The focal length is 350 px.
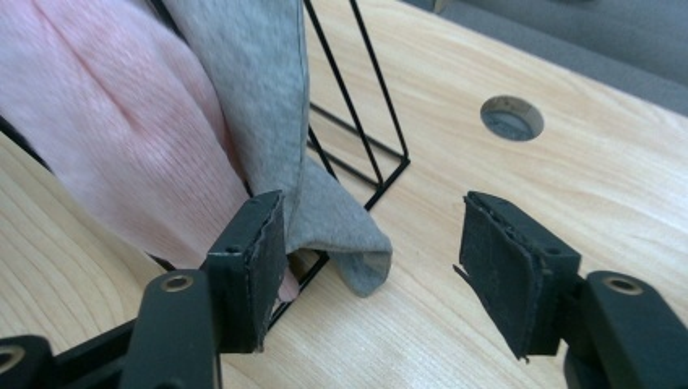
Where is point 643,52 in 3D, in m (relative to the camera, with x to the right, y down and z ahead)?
(1.041, -0.492, 1.216)

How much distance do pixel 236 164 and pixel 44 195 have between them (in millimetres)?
218

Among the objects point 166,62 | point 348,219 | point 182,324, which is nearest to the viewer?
point 182,324

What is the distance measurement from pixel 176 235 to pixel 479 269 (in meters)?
0.090

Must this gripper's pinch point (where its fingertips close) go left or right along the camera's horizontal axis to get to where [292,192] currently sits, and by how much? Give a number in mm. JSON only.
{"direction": "left", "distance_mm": 24}

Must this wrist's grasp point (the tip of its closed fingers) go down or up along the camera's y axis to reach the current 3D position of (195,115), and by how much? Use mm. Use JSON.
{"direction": "up", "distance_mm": 27}

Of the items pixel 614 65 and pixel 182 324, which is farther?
pixel 614 65

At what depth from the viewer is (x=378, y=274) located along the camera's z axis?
202mm

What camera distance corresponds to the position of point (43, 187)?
249mm

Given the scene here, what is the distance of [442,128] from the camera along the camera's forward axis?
0.906ft

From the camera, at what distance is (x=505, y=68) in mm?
313

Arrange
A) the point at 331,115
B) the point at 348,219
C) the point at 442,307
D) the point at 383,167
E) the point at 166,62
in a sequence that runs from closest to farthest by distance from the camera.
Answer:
the point at 166,62 < the point at 348,219 < the point at 442,307 < the point at 383,167 < the point at 331,115

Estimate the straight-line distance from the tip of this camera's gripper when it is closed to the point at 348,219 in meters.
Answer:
0.044

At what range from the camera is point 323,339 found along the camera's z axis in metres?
0.195

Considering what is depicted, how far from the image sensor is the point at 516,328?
7.6 centimetres

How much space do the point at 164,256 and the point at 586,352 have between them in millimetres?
129

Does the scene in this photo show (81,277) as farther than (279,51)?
Yes

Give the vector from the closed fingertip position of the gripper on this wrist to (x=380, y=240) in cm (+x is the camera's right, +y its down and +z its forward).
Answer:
(0.9, 1.6, 5.8)

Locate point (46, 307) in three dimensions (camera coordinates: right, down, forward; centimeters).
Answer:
(-17.5, 6.6, 20.6)

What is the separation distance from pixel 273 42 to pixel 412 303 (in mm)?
161

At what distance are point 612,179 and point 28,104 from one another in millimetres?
316

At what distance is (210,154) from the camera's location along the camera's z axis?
0.099 metres

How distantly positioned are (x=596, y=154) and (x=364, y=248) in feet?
0.704

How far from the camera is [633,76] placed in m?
1.154

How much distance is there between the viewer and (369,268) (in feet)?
0.660

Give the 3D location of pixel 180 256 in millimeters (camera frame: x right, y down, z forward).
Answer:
(-60, 23, 130)
